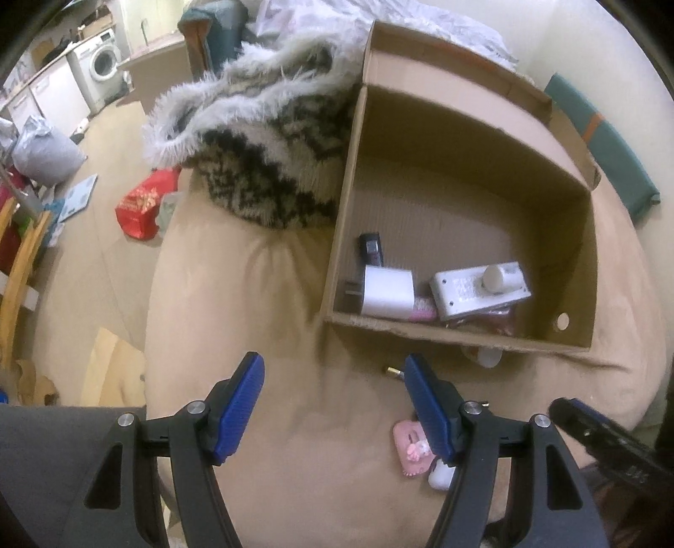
[request] Please determine how far apart the spot at pixel (287,216) and the spot at pixel (247,226) are. (Unit: cm)
[reply] 4.6 centimetres
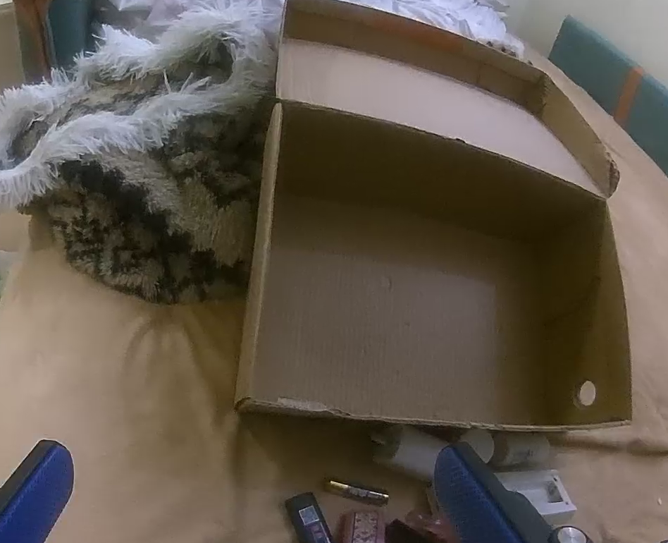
[request] Please determine how far apart the spot at pixel (124,367) and the spot at pixel (487,145) are. (Unit: cm)
[reply] 30.5 centimetres
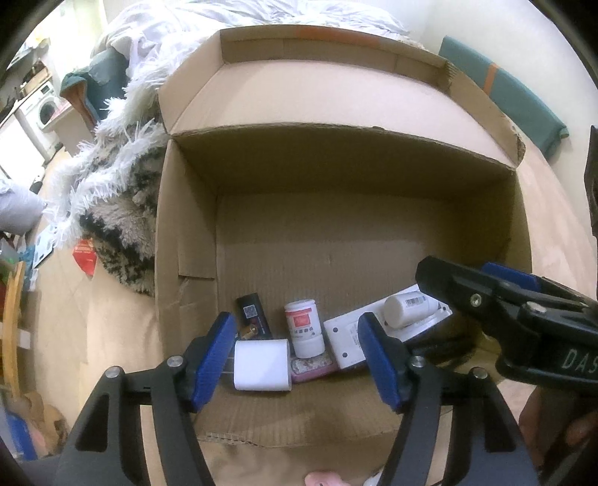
[request] Please determine how far apart the spot at pixel (171,416) and the spot at pixel (438,347) are. (Unit: cm)
[reply] 22.7 centimetres
